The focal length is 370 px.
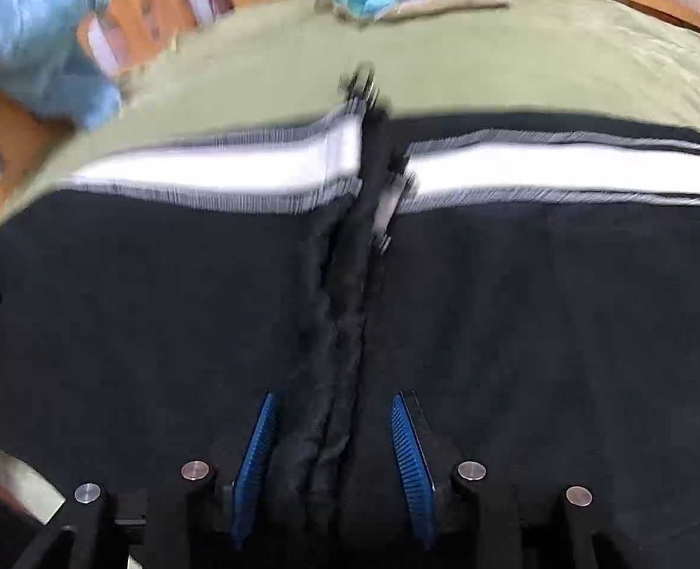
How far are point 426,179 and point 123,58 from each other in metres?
1.043

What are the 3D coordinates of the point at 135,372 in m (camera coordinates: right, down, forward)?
(-0.099, 0.039, 0.146)

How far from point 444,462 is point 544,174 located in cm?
17.3

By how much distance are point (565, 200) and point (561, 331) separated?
0.081m

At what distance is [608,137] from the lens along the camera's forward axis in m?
0.189

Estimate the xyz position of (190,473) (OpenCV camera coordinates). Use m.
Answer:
(-0.036, 0.043, 0.071)

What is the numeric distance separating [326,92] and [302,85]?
0.048 metres

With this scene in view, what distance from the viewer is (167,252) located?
0.553 ft

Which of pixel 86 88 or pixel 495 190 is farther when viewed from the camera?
pixel 86 88

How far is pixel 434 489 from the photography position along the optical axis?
0.070 metres

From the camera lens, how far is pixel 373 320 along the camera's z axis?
0.500 feet

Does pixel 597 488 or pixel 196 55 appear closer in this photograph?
pixel 597 488

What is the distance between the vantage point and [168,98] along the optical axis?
1.597ft

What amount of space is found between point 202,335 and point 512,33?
573 millimetres

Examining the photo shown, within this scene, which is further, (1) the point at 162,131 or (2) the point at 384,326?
(1) the point at 162,131

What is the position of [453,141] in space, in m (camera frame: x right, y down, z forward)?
(0.062, -0.087, 0.205)

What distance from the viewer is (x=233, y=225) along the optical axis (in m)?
0.172

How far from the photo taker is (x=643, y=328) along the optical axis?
0.412 feet

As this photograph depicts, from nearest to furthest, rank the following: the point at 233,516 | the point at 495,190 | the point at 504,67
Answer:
the point at 233,516 < the point at 495,190 < the point at 504,67

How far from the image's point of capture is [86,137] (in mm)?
508

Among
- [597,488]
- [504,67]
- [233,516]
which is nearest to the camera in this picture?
[233,516]

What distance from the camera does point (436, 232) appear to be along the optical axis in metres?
0.179
